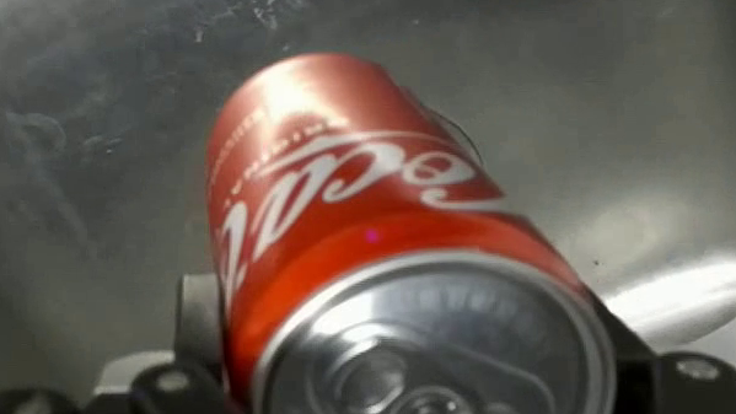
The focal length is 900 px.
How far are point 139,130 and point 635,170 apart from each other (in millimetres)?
236

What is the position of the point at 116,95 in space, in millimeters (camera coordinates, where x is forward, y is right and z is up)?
(393, -112, 50)

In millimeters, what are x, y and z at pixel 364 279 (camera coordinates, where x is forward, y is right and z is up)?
(133, -1, -11)

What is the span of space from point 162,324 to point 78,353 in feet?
0.15

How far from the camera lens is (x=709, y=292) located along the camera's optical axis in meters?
0.48

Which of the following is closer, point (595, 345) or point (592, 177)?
point (595, 345)

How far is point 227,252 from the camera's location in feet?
0.53

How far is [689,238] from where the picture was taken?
1.560ft

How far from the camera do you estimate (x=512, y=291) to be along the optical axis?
0.447ft

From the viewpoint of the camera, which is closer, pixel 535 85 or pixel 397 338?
pixel 397 338

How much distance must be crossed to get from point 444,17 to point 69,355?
24.3cm

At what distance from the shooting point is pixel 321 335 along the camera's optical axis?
133 mm

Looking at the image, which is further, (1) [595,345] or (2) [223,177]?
(2) [223,177]

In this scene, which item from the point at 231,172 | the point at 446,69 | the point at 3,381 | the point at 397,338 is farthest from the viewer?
the point at 446,69

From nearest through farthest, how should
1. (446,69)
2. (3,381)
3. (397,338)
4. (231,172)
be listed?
1. (397,338)
2. (231,172)
3. (3,381)
4. (446,69)

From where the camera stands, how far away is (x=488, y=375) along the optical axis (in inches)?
5.50

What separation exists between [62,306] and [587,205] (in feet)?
0.86

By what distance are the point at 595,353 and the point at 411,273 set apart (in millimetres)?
30

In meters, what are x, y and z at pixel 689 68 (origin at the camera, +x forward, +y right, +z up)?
(0.438, 0.141, 0.062)

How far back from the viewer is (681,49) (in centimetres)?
43.4

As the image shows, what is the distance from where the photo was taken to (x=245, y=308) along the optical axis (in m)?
0.14

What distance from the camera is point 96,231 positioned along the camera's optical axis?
419mm
